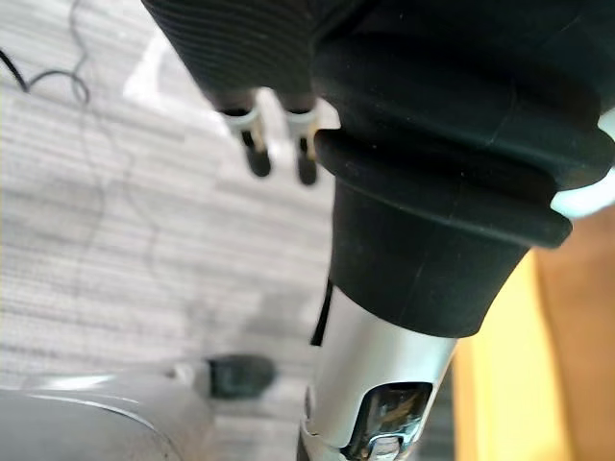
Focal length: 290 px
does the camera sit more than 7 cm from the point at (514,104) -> no
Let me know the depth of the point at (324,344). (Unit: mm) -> Around 84 mm.
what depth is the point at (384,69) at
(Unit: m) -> About 0.049 m from the camera.
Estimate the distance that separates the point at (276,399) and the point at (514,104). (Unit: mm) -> 538 mm or so.
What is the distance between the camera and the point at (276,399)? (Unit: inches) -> It's about 19.2 in away.
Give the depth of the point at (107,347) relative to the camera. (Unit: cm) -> Looks like 43.7 cm.
